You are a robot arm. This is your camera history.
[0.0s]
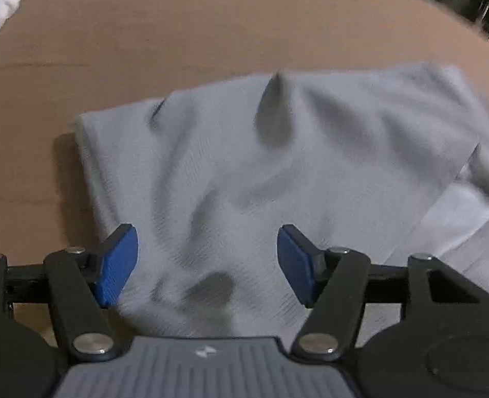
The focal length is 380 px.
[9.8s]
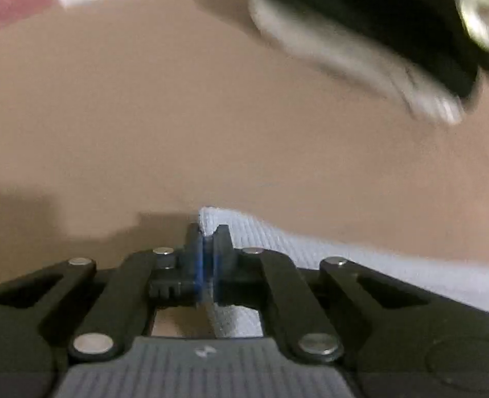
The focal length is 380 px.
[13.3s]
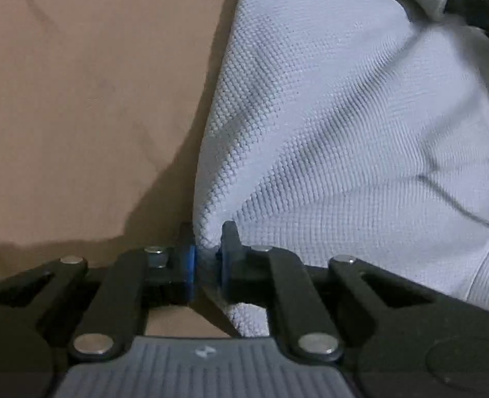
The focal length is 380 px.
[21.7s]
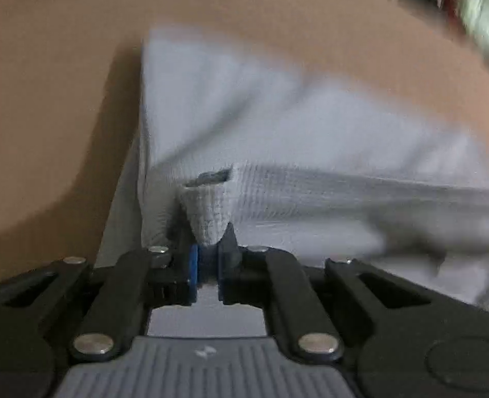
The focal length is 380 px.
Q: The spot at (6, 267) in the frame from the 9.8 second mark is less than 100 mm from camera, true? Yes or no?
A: no
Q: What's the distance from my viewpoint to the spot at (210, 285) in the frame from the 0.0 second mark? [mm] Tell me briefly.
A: Maybe 194 mm.
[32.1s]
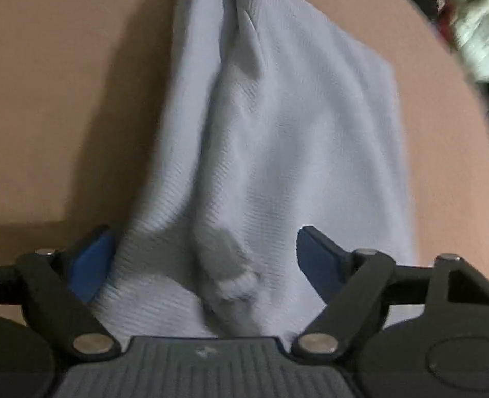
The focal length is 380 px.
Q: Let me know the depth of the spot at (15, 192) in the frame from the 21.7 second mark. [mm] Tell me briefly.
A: About 198 mm from the camera.
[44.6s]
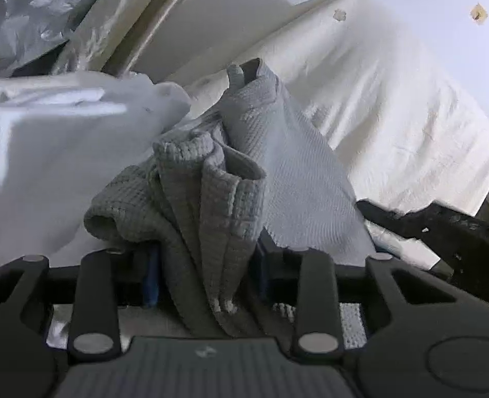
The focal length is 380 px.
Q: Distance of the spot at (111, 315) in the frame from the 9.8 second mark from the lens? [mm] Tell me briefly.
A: Approximately 73 mm.
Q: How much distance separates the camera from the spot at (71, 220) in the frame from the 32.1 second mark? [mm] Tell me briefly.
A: The depth is 135 mm.
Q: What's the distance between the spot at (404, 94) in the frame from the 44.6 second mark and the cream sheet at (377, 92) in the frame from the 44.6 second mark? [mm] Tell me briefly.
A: roughly 72 mm
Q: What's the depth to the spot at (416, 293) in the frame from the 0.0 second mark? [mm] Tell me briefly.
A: Its depth is about 85 mm.
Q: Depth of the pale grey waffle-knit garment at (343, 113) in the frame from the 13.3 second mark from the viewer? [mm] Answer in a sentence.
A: The pale grey waffle-knit garment at (343, 113) in the frame from the 13.3 second mark sits about 170 mm away.
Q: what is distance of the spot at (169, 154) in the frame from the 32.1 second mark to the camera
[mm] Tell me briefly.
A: Approximately 149 mm.
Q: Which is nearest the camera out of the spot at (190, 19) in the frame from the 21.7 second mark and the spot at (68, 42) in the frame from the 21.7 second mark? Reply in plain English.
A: The spot at (68, 42) in the frame from the 21.7 second mark, by the look of it.
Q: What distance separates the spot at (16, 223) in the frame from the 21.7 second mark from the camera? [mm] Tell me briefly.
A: About 190 mm from the camera.
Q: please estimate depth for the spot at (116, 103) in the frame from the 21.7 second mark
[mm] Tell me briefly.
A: It's 275 mm away.
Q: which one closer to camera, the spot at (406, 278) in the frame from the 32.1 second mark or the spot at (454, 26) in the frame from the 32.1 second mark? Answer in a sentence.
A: The spot at (406, 278) in the frame from the 32.1 second mark is closer.
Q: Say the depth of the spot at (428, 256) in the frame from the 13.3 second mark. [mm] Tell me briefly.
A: 170 mm from the camera.
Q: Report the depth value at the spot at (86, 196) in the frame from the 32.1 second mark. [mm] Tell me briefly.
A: Around 143 mm.
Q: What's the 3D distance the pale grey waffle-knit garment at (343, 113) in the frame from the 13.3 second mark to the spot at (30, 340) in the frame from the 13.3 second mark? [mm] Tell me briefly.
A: Around 153 mm, point to point.
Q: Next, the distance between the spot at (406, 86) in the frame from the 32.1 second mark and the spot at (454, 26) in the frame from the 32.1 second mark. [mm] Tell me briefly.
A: Roughly 986 mm.
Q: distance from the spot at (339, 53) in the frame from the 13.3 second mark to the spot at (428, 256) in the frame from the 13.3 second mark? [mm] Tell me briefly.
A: The distance is about 107 mm.
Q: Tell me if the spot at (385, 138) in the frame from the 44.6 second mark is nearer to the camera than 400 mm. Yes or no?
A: no
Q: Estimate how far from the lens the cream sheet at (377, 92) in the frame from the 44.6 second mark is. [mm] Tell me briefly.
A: 905 mm.
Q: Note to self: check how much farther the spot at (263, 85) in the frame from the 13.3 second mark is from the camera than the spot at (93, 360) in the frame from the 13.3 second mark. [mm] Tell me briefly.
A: By about 91 mm.
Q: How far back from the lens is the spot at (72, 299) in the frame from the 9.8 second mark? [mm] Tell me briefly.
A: 80 mm from the camera.
